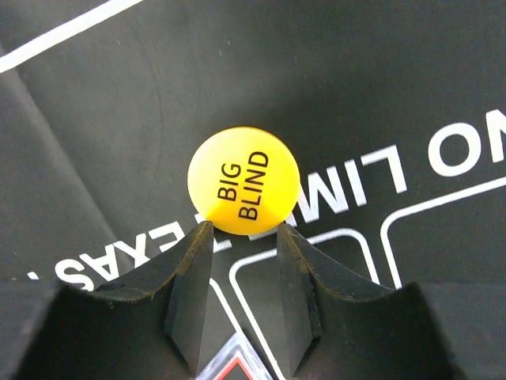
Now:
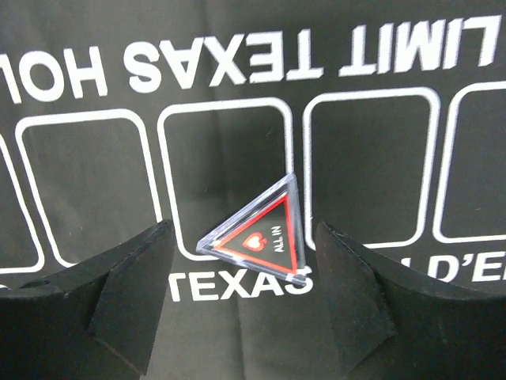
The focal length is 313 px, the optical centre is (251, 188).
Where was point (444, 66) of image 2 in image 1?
[358, 204]
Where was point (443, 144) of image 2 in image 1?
[388, 273]
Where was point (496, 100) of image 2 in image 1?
[432, 219]
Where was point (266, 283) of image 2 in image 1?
out of view
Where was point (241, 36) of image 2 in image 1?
[143, 234]
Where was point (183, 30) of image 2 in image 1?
[93, 242]
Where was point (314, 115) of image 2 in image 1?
[239, 279]
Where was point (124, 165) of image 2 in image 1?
hidden
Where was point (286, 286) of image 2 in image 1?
out of view
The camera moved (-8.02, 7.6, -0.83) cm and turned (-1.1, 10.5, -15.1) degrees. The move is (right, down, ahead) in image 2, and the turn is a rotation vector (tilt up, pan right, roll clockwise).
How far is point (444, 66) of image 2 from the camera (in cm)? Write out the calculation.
Same point in image 1: (358, 204)
Lens distortion: small
Without the rotation = (358, 204) rotated by (1.1, -10.5, 15.1) degrees = (291, 216)
Shift in x = 291 − 444 = -153 px
Pixels from centre = 291 − 251 = 40 px
Depth = (focal length × move right − pixels from centre × move ahead) ÷ shift = (313 × (-8.02) − 40 × (-0.83)) ÷ (-153) = (-2510.26 − (-33.2)) ÷ (-153) = -2477.06 ÷ (-153) = 16.2 cm
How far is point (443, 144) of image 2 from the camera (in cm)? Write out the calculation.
Same point in image 1: (388, 273)
Lens distortion: small
Without the rotation = (388, 273) rotated by (1.1, -10.5, 15.1) degrees = (300, 286)
Shift in x = 300 − 443 = -143 px
Pixels from centre = 300 − 251 = 49 px
Depth = (focal length × move right − pixels from centre × move ahead) ÷ shift = (313 × (-8.02) − 49 × (-0.83)) ÷ (-143) = (-2510.26 − (-40.67)) ÷ (-143) = -2469.59 ÷ (-143) = 17.3 cm
